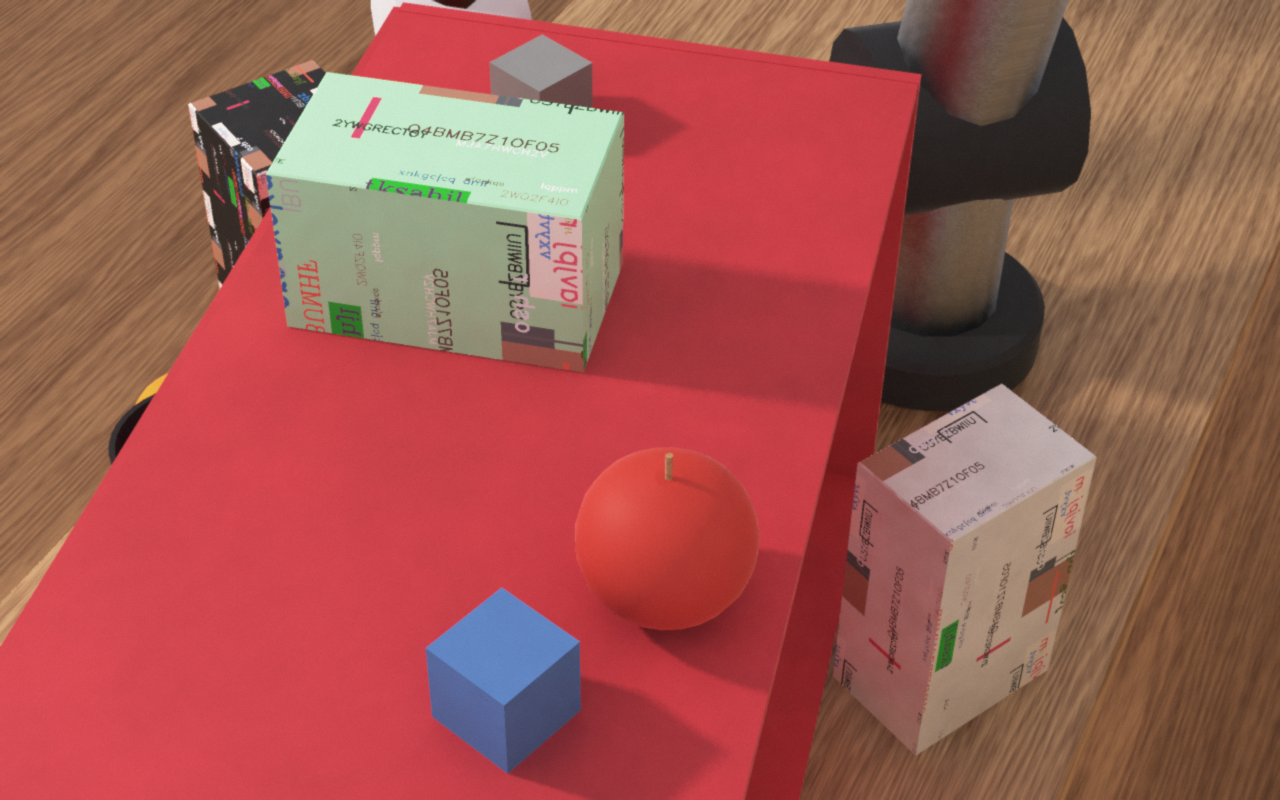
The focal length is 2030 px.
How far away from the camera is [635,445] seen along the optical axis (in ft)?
2.476

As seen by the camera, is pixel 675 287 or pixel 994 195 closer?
pixel 675 287

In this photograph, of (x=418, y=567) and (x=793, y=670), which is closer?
(x=418, y=567)

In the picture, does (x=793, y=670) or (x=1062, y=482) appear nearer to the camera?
(x=1062, y=482)

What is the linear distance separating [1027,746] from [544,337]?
1.186ft

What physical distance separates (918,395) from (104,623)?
0.575 metres

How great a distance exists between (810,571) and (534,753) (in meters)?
0.425

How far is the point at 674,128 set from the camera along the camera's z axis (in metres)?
0.904

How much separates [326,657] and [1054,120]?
21.45 inches

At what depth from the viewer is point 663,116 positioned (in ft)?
2.988

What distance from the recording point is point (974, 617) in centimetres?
93.2

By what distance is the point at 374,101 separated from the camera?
0.785 meters

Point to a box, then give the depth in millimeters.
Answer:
[450,219], 746 millimeters

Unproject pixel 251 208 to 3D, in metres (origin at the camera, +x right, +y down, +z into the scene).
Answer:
(-0.196, -0.097, 1.023)

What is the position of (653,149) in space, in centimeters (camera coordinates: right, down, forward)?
(0.6, -11.0, 89.2)

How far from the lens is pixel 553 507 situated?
73.1cm

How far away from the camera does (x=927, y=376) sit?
1.135 meters

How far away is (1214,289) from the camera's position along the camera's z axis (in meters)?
1.241
